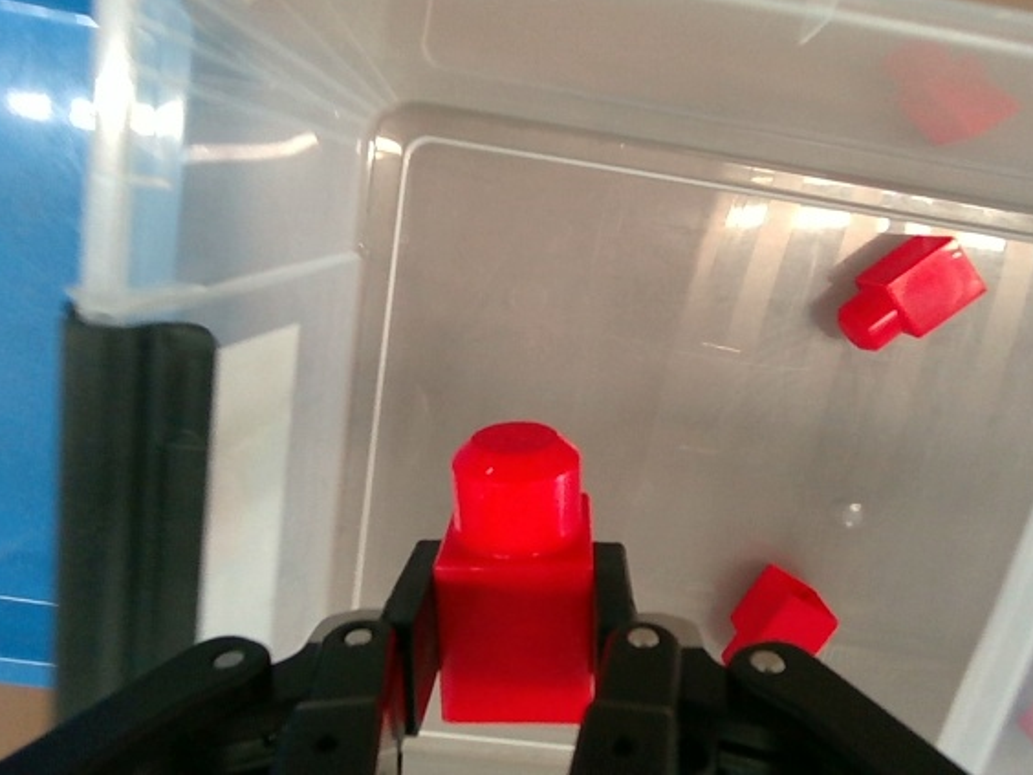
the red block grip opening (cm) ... 3.1
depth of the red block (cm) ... 13.7
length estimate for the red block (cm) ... 6.0
